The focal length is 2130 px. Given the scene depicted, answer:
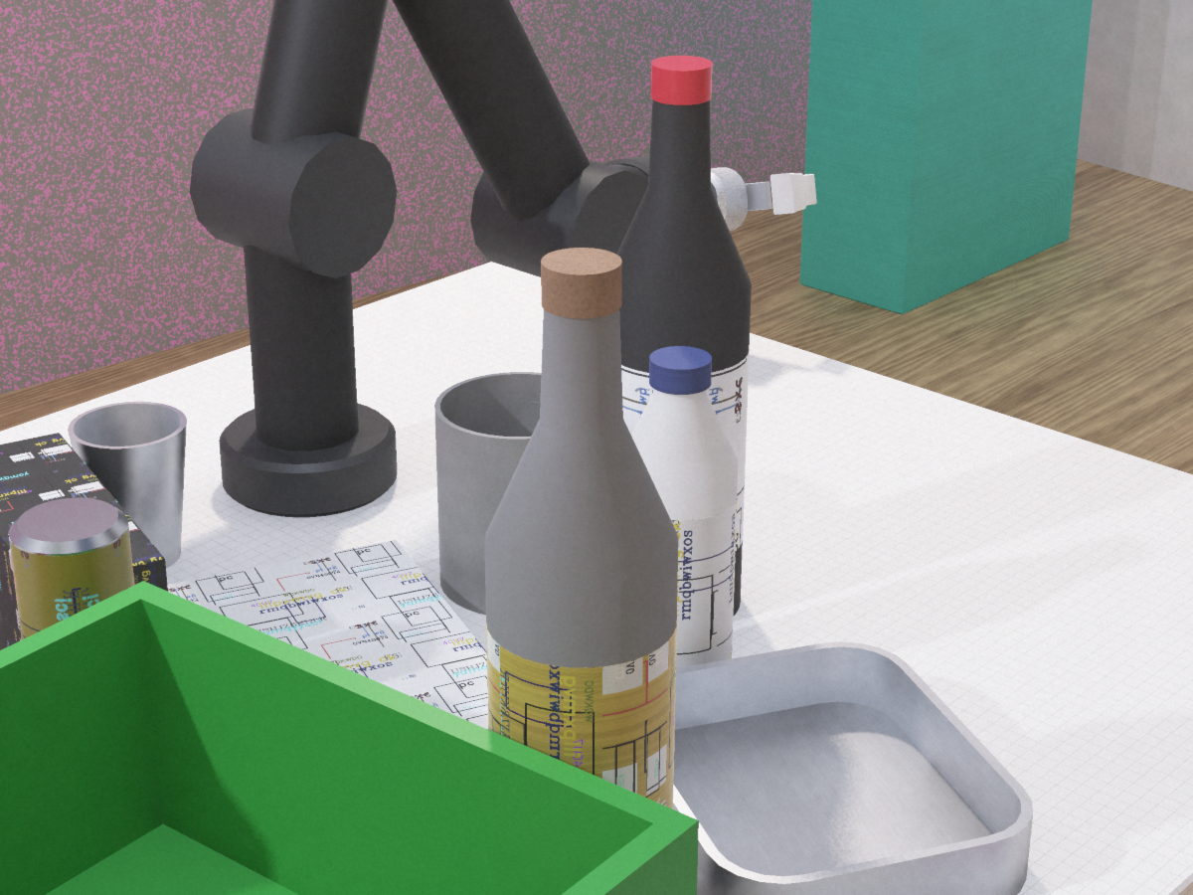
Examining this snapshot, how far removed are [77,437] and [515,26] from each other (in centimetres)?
35.5

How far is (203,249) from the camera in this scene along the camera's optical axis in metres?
3.842

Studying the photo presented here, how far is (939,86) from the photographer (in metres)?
3.896

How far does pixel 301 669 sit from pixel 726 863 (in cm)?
19.5

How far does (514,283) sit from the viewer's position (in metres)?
1.636

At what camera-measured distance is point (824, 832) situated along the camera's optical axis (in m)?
0.970

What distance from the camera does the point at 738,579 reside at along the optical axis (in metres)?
1.156

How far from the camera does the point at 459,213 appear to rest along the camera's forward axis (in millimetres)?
4197

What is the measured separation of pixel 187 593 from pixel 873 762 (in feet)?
1.241

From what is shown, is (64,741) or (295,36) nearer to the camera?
(64,741)

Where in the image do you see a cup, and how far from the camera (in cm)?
[139, 466], 116.8 cm

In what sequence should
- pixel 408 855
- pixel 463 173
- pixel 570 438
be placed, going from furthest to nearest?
pixel 463 173
pixel 408 855
pixel 570 438

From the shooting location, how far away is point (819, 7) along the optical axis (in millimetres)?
3936

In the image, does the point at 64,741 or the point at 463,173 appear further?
the point at 463,173

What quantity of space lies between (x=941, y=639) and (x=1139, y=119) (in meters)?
3.888

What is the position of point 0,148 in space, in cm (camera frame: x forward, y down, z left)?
(352.5, -49.4, 98.6)

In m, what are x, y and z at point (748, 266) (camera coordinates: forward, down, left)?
(4.277, -0.364, -0.304)

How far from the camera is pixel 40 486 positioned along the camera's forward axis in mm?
1105
